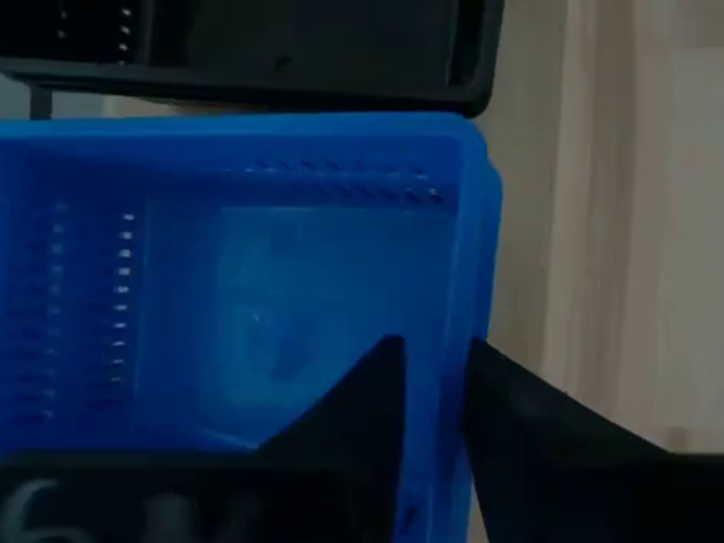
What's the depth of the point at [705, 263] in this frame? Estimated at 11.4 in.
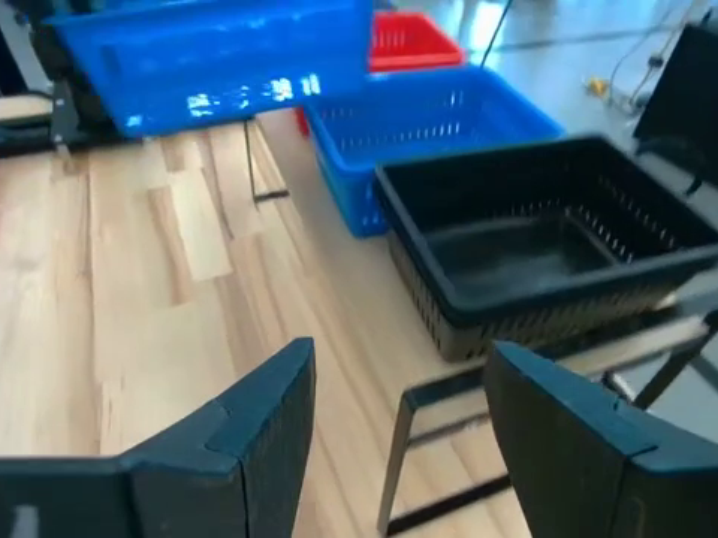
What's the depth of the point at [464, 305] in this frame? Estimated at 7.9 in.
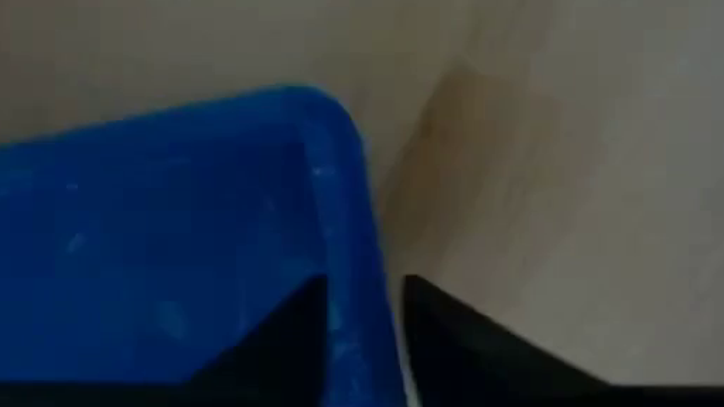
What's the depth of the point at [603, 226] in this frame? Estimated at 4.9 in.
